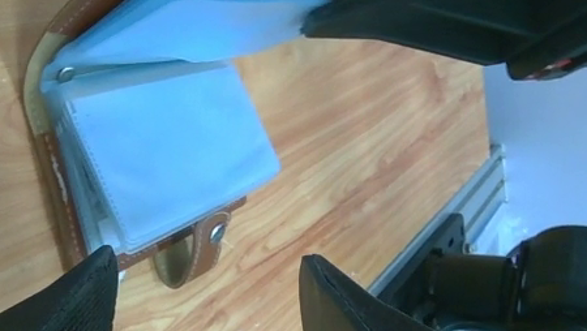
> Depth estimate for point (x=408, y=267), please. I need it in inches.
About 18.1 inches.
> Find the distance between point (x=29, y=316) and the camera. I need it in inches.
About 3.7 inches.
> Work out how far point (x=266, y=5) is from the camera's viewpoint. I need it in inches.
About 7.2 inches.
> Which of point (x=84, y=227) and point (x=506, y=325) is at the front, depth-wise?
Point (x=84, y=227).
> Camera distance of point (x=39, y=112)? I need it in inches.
About 7.0 inches.
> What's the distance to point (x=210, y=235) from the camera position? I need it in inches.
About 8.8 inches.
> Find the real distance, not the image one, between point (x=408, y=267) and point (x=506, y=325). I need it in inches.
About 3.1 inches.
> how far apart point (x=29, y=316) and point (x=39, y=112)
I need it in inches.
About 4.1 inches.
